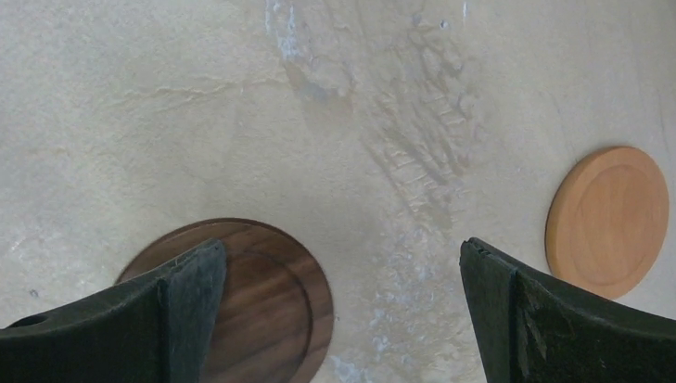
Tell me how far into the scene pixel (314, 149) sits, measured from the camera. Measure in inches. Round it.
=> Roughly 7 inches.
Distance of pixel (493, 201) from camera < 5.1 inches? Yes or no?
=> no
What's the spatial distance between pixel (51, 65) and pixel (417, 222) (inches)? Round it.
=> Approximately 6 inches.
Range to pixel (567, 115) (inches)? Round it.
=> Roughly 8 inches.
I need to know which of pixel (417, 222) and pixel (504, 282) is farther from the camera.
=> My answer is pixel (417, 222).
Please estimate how far pixel (567, 115) lies from pixel (118, 81). Measure in inches. Round it.
=> It comes to 8 inches.
